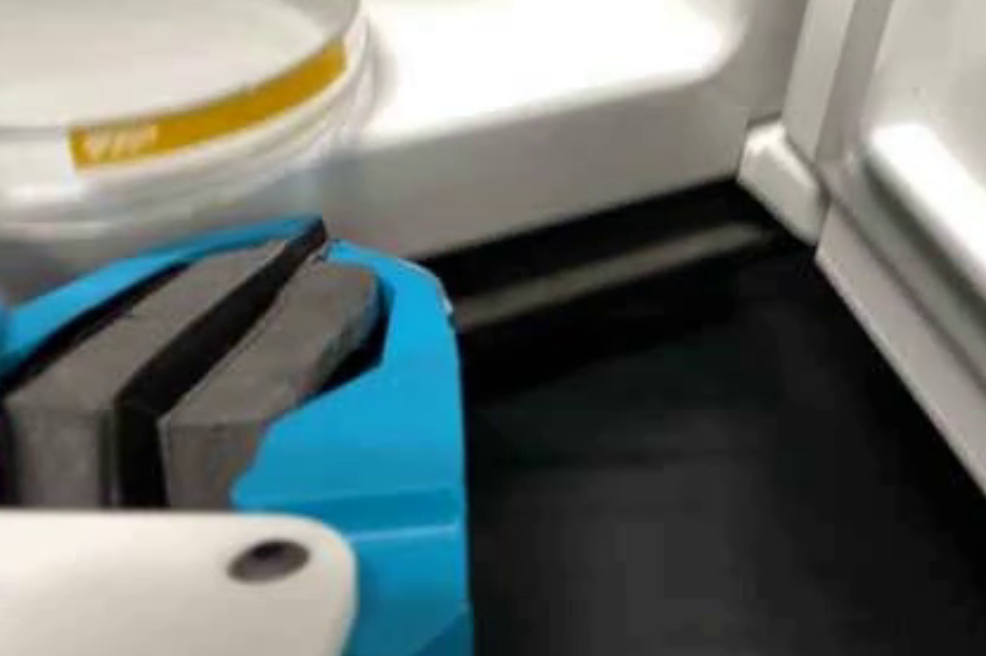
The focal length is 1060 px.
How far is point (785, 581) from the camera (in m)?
0.244
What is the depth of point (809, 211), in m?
0.260
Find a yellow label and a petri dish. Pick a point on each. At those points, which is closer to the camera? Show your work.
Yellow label: at (107, 145), depth ~ 17.2 cm
Petri dish: at (100, 53), depth ~ 22.9 cm
Comparison: 17.2 < 22.9
Closer to the camera: yellow label
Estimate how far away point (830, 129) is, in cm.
24.8
